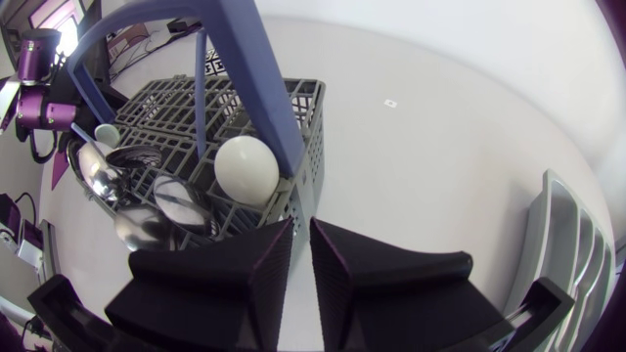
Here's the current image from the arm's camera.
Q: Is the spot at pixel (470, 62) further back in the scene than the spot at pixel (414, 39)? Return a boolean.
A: false
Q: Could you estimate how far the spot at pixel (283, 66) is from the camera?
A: 0.407 m
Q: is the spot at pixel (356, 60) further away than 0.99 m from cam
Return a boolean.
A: false
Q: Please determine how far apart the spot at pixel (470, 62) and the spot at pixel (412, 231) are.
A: 0.456 m
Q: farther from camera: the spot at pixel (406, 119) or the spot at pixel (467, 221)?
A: the spot at pixel (406, 119)
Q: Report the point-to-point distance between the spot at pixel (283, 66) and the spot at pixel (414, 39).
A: 0.336 m
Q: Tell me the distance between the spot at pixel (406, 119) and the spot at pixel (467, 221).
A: 0.163 m
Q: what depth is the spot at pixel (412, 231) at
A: 0.199 m
